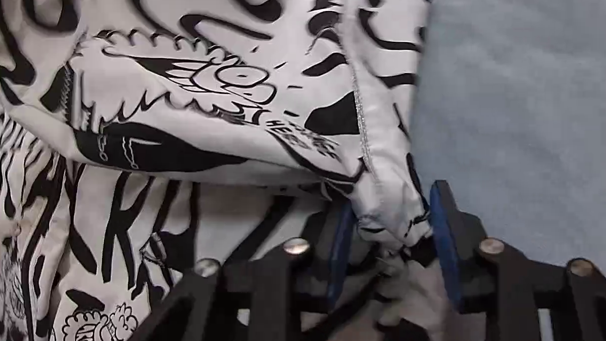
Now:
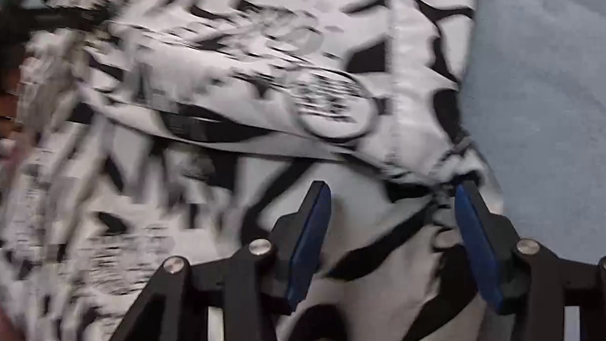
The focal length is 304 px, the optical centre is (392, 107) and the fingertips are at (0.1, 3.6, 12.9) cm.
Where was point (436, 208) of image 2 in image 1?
[382, 279]
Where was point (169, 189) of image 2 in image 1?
[137, 271]
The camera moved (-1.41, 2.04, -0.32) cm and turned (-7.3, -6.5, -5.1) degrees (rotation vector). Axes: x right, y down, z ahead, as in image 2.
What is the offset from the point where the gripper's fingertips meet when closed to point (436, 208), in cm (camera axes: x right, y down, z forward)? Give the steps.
In image 1: (382, 279)
Lens distortion: too large to triangulate
Depth by eye ≈ 13.4 cm
Right of the camera ≈ 2.1 cm
Down from the camera ≈ 4.7 cm
Offset = (right, down, depth) − fingertips = (2.1, 4.7, 13.4) − (0.1, 3.6, 12.9) = (2.0, 1.1, 0.5) cm
Would closing now pinch that exact spot? maybe
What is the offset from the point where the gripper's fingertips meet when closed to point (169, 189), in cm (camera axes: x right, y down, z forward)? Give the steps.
In image 1: (137, 271)
Lens distortion: too large to triangulate
Depth by eye ≈ 14.2 cm
Right of the camera ≈ -13.4 cm
Down from the camera ≈ 4.9 cm
Offset = (right, down, depth) − fingertips = (-13.4, 4.9, 14.2) − (0.1, 3.6, 12.9) = (-13.5, 1.3, 1.3) cm
Would closing now pinch that exact spot? no
